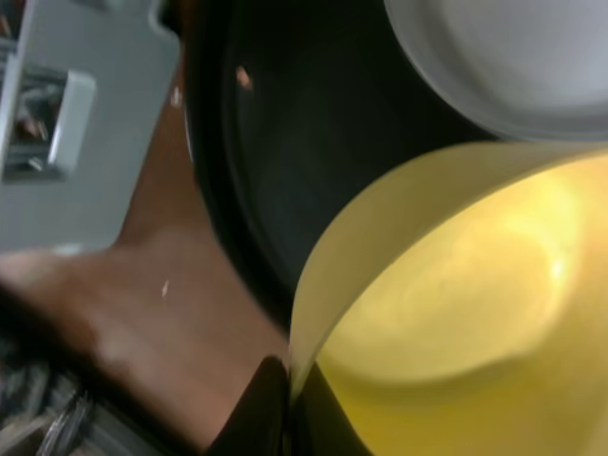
Weighing pixel (42, 31) against pixel (492, 60) for camera distance, the nearer is pixel (42, 31).
The 3D distance between pixel (184, 370) and pixel (454, 89) comes to 264mm.
Between pixel (454, 89) and pixel (139, 127), the one more in the foreground is pixel (454, 89).
Comparing how far pixel (184, 370) and pixel (238, 110) are from the camera, the farther is pixel (184, 370).
Measured from the camera, pixel (527, 47) is 205mm away.
The actual distance between pixel (42, 31) and pixel (527, 47) is close to 227mm.
The straight-line distance between pixel (238, 110) and pixel (139, 127) is 65mm.
